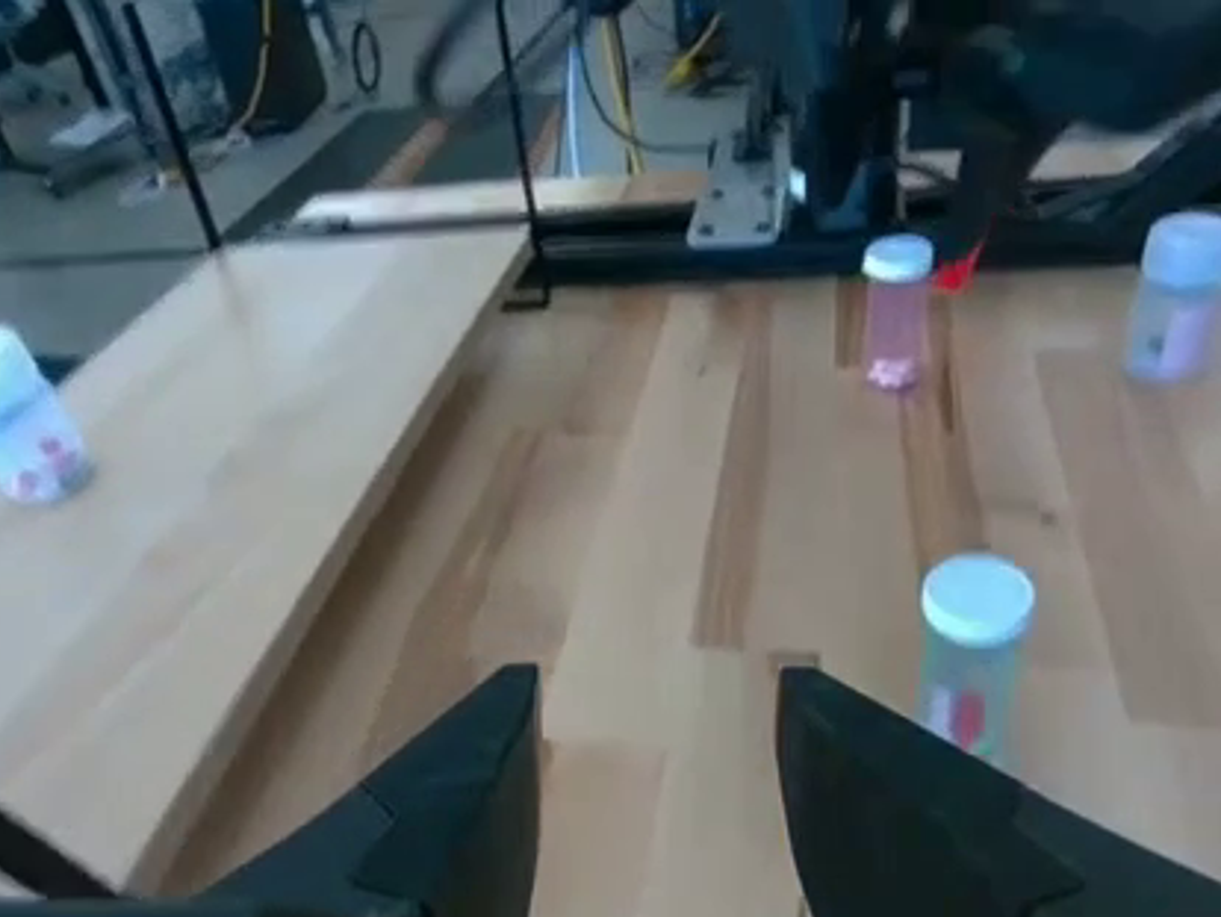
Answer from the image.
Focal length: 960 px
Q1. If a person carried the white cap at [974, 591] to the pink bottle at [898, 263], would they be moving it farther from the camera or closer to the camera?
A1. Farther

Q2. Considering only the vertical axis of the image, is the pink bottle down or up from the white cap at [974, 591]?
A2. Up

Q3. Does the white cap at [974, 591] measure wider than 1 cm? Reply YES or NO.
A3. YES

